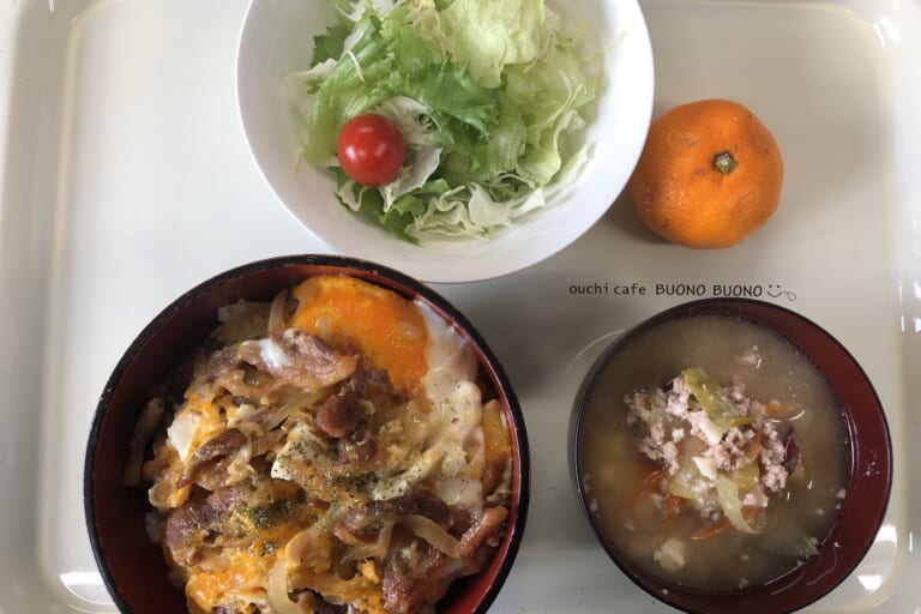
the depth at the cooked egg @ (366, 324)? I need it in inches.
16.0
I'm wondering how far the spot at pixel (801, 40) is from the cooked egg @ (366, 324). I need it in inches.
9.1
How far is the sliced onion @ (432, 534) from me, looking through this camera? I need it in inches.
15.4
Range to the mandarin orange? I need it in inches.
17.2
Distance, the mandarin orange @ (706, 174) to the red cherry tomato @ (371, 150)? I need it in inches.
5.0
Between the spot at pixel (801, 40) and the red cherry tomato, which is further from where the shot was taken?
spot at pixel (801, 40)
